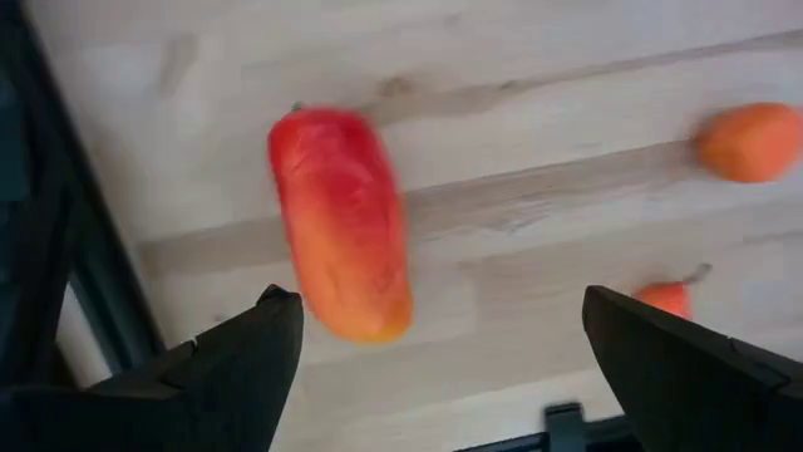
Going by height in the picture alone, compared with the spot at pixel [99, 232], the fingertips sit lower.
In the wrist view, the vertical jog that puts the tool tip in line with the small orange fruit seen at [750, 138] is 3.0 centimetres up.
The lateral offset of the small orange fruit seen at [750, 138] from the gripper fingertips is 16.1 centimetres right.
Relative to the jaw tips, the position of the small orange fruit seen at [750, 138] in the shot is higher.
